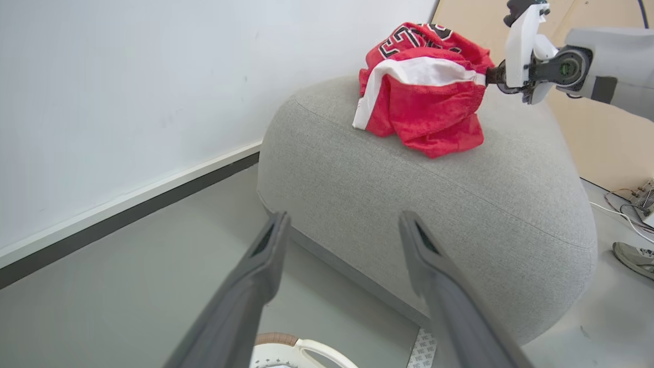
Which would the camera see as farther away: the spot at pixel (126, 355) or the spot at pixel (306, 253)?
spot at pixel (306, 253)
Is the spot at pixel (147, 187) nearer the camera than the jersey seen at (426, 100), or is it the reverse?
jersey seen at (426, 100)
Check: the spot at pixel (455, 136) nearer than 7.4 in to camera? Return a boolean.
false
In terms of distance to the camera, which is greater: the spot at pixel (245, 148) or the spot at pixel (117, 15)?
spot at pixel (245, 148)
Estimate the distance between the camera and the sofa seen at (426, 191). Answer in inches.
14.6
